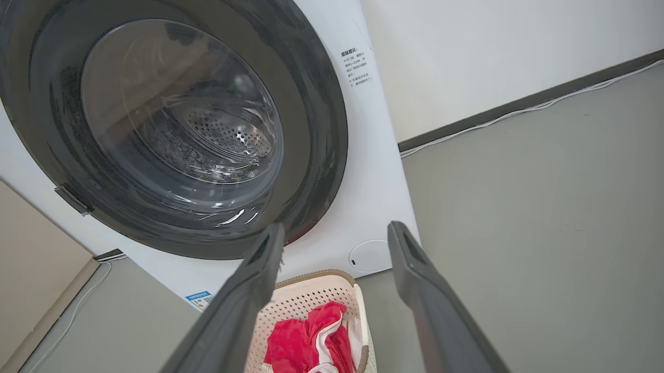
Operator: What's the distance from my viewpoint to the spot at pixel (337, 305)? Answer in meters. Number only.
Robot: 0.505
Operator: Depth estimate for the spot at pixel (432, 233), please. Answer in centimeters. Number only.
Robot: 65.0
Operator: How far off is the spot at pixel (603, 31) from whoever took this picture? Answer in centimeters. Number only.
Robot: 72.8
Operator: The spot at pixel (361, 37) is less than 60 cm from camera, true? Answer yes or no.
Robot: yes
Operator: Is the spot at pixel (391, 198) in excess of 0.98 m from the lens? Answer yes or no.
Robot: no
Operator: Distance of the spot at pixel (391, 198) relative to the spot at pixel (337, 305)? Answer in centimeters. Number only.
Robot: 24.1
